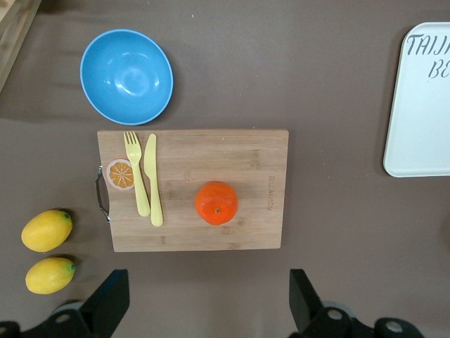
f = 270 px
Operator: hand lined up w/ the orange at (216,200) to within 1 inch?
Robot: yes
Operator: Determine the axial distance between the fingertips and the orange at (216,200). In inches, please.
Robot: 11 inches in the pointing direction.
